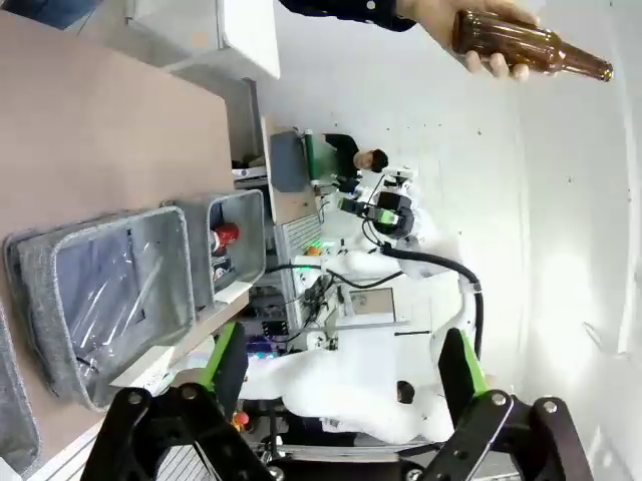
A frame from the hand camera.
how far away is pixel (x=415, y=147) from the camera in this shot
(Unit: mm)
Maybe 3102 mm.
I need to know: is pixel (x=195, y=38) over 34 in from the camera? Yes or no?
Yes.
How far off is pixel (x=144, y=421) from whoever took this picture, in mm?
Close to 87 mm.
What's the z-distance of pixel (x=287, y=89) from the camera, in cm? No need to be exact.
328 cm from the camera.
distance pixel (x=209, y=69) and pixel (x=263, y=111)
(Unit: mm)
857 mm
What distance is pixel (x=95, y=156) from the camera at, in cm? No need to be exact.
It's roughly 49 cm from the lens.
